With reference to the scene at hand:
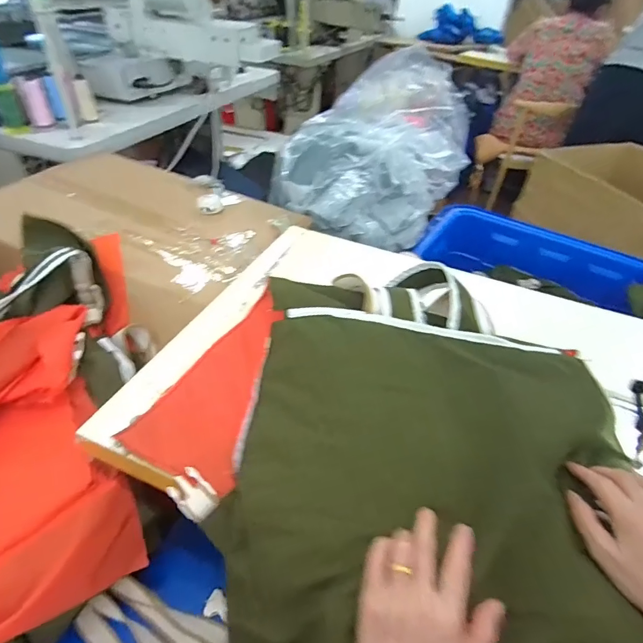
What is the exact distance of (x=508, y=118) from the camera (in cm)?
238.1

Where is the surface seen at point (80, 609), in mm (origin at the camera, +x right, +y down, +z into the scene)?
(-287, 342, 497)

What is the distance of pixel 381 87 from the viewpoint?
3.646 feet

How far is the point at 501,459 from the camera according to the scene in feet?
1.329

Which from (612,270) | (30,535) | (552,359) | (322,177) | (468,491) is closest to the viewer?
(468,491)

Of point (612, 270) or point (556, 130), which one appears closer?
point (612, 270)

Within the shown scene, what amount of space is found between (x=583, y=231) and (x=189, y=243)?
1393 millimetres

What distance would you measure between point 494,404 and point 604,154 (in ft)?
4.673

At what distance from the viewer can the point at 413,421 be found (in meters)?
0.440

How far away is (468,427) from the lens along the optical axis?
428mm

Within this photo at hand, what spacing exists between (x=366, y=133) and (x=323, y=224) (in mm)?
281

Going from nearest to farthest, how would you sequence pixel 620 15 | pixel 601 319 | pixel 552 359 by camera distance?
1. pixel 552 359
2. pixel 601 319
3. pixel 620 15

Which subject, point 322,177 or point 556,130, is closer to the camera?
point 322,177

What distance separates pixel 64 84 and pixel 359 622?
1.293 meters

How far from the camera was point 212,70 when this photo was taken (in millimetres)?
1598

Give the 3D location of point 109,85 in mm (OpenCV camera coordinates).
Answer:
(-655, -727, 1288)

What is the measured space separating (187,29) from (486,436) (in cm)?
151.0

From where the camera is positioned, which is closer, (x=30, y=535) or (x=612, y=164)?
(x=30, y=535)

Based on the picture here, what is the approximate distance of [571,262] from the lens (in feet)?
3.776

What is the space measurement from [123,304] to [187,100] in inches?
45.30

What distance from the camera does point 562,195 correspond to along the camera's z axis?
1.498 m

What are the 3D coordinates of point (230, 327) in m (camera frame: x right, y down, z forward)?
(-0.127, 0.008, 0.582)

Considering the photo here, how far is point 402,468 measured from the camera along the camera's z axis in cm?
41.7
